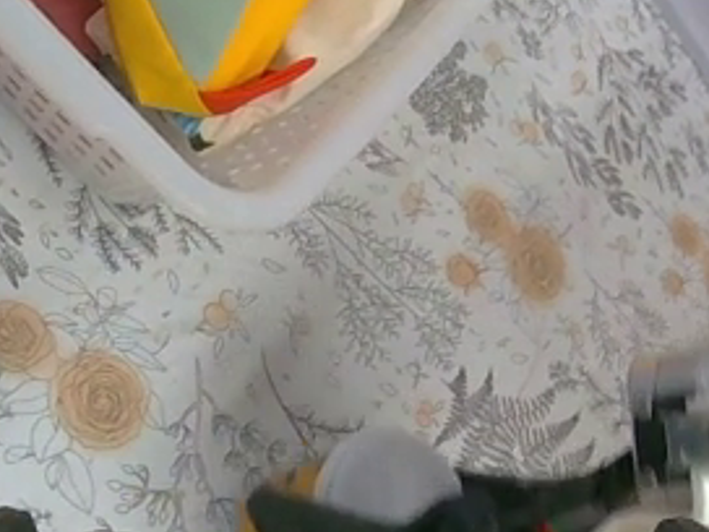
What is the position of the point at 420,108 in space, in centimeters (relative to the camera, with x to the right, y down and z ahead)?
(3.4, -7.9, 54.0)

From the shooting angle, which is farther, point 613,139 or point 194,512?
point 613,139

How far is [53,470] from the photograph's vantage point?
375mm

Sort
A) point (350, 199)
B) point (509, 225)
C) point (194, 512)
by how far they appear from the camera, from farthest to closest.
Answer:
point (509, 225), point (350, 199), point (194, 512)

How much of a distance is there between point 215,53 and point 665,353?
0.362 metres

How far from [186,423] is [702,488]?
0.225 metres

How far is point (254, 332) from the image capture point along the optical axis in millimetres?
444

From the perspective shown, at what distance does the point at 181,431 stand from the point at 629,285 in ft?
1.012

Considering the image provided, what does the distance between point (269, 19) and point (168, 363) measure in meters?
0.140

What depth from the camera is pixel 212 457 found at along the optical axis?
16.33 inches

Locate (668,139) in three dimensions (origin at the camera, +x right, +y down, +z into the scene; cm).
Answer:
(20.1, -7.9, 66.5)

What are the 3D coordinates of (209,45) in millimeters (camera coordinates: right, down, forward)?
(-50, -74, 362)

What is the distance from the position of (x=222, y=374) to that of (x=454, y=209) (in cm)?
16.8

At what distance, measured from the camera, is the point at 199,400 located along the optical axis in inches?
16.49

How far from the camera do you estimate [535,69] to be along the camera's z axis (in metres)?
0.603

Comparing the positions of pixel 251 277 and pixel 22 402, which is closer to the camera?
pixel 22 402

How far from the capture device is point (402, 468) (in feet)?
1.178

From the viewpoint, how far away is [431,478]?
36.6cm

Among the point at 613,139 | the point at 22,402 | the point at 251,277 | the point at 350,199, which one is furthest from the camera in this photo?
the point at 613,139

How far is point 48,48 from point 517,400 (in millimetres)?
309

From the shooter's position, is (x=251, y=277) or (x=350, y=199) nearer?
(x=251, y=277)

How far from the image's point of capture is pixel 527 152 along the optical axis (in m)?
0.580

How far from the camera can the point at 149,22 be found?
36.2 cm
